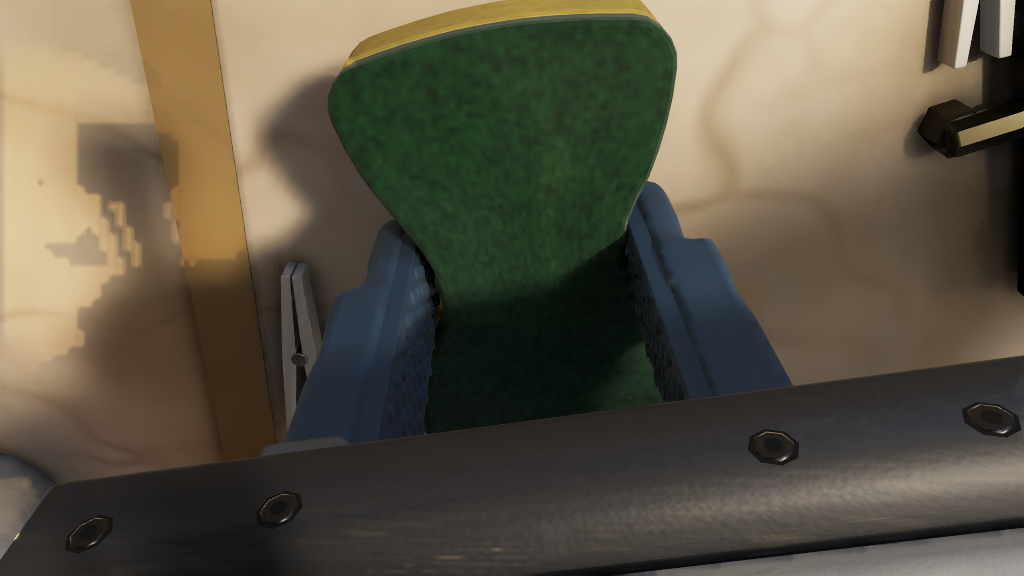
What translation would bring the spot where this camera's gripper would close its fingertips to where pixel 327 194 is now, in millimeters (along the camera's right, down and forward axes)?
(-65, -20, 75)

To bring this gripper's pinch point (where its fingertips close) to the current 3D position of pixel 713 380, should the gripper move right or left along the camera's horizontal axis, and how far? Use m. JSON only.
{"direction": "right", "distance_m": 0.025}

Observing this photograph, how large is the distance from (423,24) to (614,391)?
0.090 meters

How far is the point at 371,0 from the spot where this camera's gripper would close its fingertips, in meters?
0.095

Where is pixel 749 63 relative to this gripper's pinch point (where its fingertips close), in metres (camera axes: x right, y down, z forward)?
(0.070, -0.058, 0.054)

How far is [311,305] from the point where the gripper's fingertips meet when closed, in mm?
121

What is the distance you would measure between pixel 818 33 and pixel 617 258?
123 mm

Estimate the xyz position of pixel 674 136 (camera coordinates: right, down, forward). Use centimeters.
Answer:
(5.3, -4.9, 22.9)

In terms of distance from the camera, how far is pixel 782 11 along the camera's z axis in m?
0.209

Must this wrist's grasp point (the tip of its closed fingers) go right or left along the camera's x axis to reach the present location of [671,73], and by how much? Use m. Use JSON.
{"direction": "right", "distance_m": 0.025}

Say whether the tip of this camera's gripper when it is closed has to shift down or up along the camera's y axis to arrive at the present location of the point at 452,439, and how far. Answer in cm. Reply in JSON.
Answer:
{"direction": "down", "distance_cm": 2.8}

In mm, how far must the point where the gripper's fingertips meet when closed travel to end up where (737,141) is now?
104

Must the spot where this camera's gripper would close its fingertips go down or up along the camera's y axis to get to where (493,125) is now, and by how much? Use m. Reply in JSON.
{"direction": "up", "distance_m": 0.018}

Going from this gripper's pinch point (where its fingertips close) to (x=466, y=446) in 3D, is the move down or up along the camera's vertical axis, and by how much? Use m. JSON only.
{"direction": "down", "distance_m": 0.029}

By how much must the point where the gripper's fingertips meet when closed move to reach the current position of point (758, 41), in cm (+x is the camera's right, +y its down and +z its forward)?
(7.2, -6.3, 5.0)

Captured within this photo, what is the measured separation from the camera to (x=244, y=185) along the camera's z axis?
23.6 centimetres

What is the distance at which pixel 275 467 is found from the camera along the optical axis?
0.257 ft

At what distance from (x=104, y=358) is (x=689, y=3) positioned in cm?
25.0

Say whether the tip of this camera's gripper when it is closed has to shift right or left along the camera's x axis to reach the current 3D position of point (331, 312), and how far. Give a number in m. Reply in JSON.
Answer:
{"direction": "left", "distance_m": 0.036}

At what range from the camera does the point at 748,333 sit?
10.5 centimetres
